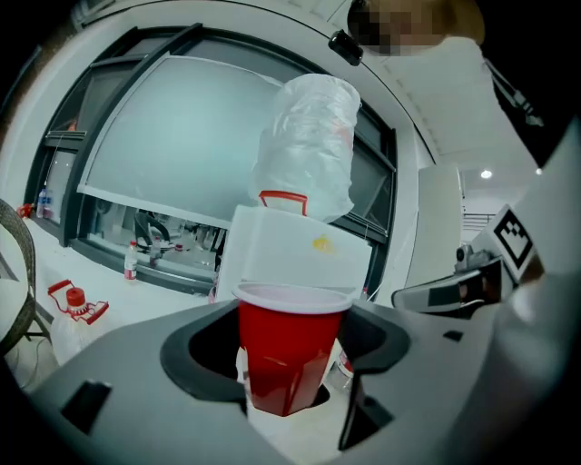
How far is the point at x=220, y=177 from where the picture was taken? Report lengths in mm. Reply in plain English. The depth is 716 millimetres.
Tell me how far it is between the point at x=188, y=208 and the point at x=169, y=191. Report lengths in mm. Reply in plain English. 154 millimetres
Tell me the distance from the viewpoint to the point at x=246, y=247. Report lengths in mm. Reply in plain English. About 171 millimetres.
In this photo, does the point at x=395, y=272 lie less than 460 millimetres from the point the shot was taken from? nope
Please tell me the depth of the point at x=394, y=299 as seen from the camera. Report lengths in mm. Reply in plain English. Approximately 133 millimetres.
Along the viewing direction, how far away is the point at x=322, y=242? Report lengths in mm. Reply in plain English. Roughly 218 millimetres from the viewpoint.
